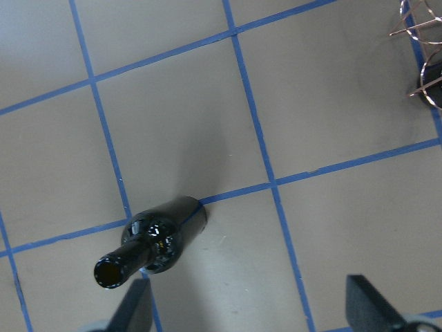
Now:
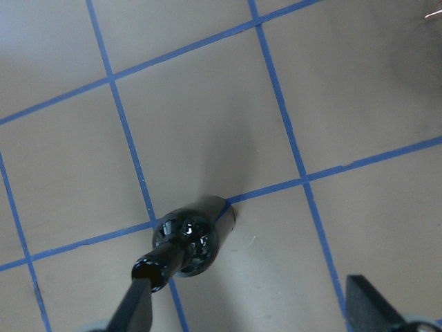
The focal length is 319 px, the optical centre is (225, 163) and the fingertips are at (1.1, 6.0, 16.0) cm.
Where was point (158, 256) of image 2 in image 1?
[120, 255]
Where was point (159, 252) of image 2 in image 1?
[122, 251]
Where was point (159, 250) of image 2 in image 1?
[124, 248]
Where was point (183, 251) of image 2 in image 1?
[148, 250]
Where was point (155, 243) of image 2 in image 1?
[123, 241]
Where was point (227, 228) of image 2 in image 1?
[198, 228]
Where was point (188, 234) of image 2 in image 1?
[155, 234]
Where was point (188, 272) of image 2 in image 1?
[154, 269]
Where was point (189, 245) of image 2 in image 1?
[153, 244]
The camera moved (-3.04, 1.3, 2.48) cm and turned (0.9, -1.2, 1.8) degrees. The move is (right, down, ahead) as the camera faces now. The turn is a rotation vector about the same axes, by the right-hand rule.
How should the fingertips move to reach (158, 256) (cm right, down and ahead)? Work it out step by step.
In image 1: (120, 255)
Lens distortion: small
With the camera's turn undone = (120, 255) rotated by (-0.9, 1.2, -1.8) degrees = (130, 263)
Shift in x = 130 - 158 = -28 px
Pixels from centre = 130 - 225 = -95 px
Depth = (focal length · move right - pixels from centre · move ahead) / shift = (319 · (-3.04) - (-95) · 2.48) / (-28) = (-969.76 - (-235.6)) / (-28) = -734.16 / (-28) = 26.2 cm
Right of the camera = (x - centre x) · depth / focal length = (158 - 225) · 26.2 / 319 = -5.5 cm
Down from the camera = (y - centre y) · depth / focal length = (256 - 163) · 26.2 / 319 = 7.6 cm
From the fingertips = (right, down, depth) - fingertips = (-5.5, 7.6, 26.2) - (1.1, 6.0, 16.0) = (-6.6, 1.6, 10.2) cm
Between the fingers? no
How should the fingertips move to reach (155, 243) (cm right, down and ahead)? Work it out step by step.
In image 1: (123, 241)
Lens distortion: small
With the camera's turn undone = (123, 241) rotated by (-0.9, 1.2, -1.8) degrees = (132, 249)
Shift in x = 132 - 155 = -23 px
Pixels from centre = 132 - 225 = -93 px
Depth = (focal length · move right - pixels from centre · move ahead) / shift = (319 · (-3.04) - (-93) · 2.48) / (-23) = (-969.76 - (-230.64)) / (-23) = -739.12 / (-23) = 32.1 cm
Right of the camera = (x - centre x) · depth / focal length = (155 - 225) · 32.1 / 319 = -7.0 cm
Down from the camera = (y - centre y) · depth / focal length = (243 - 163) · 32.1 / 319 = 8.1 cm
From the fingertips = (right, down, depth) - fingertips = (-7.0, 8.1, 32.1) - (1.1, 6.0, 16.0) = (-8.1, 2.1, 16.1) cm
Between the fingers? no
